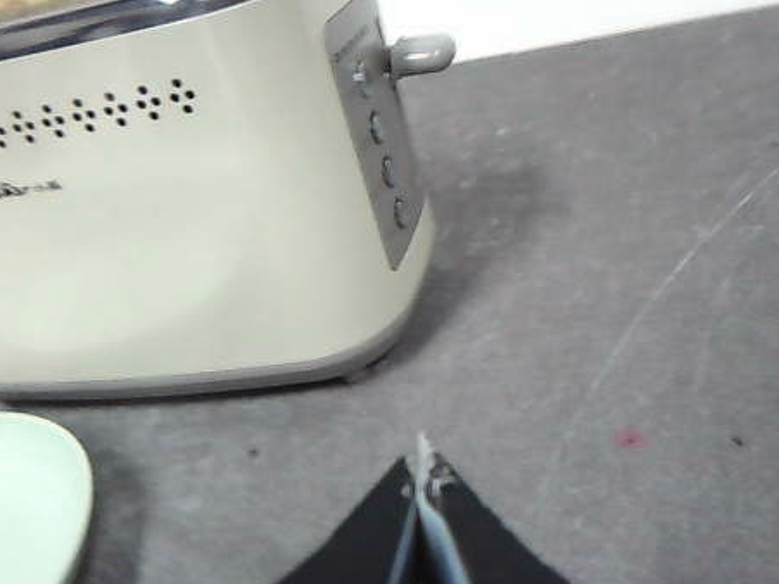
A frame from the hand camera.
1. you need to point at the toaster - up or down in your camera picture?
It has to go up to point at the toaster.
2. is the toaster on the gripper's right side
No
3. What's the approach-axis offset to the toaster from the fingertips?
About 7.5 in, forward only.
